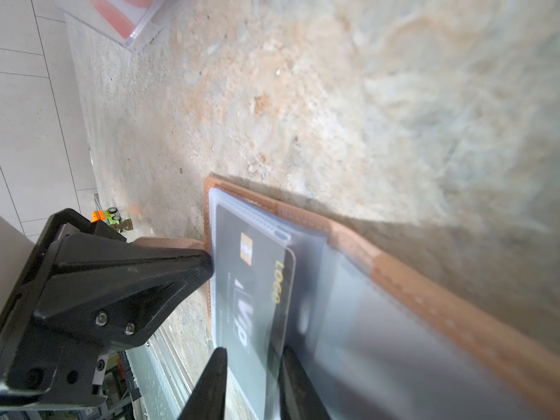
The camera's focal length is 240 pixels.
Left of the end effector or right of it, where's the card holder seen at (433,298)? right
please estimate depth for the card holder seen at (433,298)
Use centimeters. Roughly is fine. 6
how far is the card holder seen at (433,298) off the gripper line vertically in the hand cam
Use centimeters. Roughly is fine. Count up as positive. +5
